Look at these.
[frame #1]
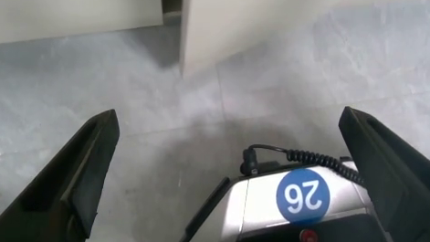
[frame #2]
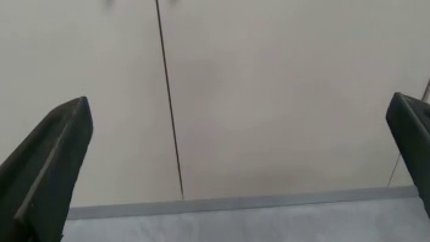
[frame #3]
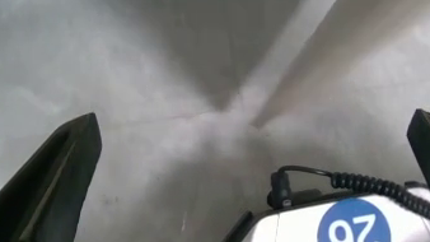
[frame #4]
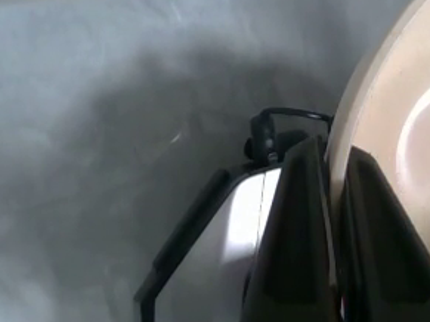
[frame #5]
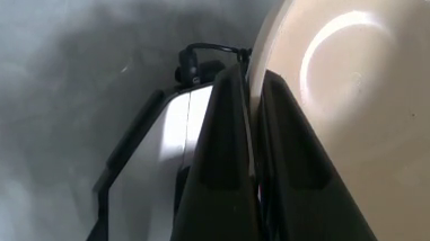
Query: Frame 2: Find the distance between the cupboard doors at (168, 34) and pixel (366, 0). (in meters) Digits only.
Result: 0.266
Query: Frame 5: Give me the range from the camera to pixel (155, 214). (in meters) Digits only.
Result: 0.493
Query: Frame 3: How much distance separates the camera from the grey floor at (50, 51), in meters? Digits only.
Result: 0.731
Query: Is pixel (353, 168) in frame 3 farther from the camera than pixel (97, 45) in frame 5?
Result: yes
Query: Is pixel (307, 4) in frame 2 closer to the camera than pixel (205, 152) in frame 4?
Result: yes
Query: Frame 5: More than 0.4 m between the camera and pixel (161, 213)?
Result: yes
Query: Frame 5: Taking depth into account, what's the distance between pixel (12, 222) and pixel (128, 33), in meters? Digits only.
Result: 0.377
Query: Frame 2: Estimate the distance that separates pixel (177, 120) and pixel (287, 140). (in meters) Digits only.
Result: 0.198
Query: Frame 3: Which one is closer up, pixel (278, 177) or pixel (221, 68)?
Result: pixel (278, 177)
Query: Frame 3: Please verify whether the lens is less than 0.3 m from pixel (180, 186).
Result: no
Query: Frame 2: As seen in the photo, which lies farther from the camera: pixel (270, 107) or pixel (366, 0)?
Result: pixel (270, 107)
